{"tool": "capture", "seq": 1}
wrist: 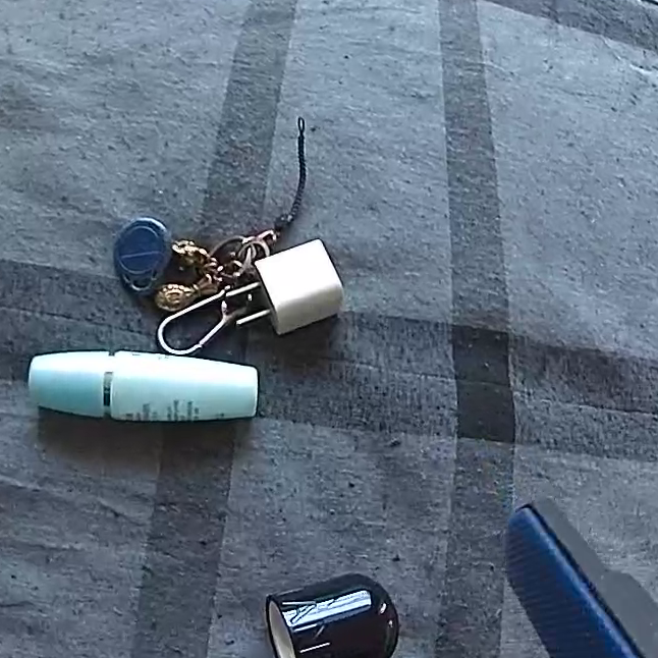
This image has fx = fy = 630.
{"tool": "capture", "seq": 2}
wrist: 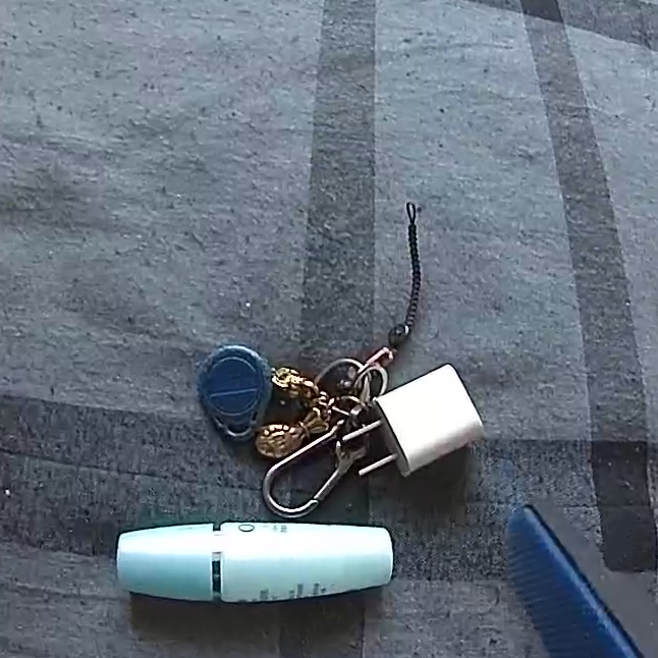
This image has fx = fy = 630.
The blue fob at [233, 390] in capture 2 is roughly 2.7 centimeters across.
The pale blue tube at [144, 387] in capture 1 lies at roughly 22.9 centimeters from the camera.
